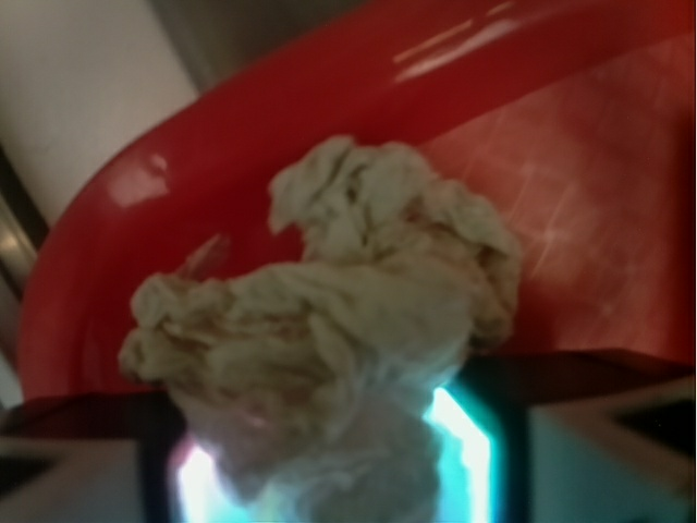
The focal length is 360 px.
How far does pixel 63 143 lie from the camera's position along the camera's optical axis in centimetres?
7.0

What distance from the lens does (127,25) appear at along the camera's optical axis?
6.2 centimetres

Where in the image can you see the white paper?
[327,315]

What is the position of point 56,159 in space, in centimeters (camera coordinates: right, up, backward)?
(-5.8, 2.3, -7.1)

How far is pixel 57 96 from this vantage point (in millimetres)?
67

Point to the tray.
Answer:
(611, 219)

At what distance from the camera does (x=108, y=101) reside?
67 millimetres

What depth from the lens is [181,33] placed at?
0.06m

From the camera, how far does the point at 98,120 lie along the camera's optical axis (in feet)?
0.23

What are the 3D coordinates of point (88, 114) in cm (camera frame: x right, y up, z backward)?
(-4.9, 3.0, -6.8)

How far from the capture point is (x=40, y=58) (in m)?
0.07

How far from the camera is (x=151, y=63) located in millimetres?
64
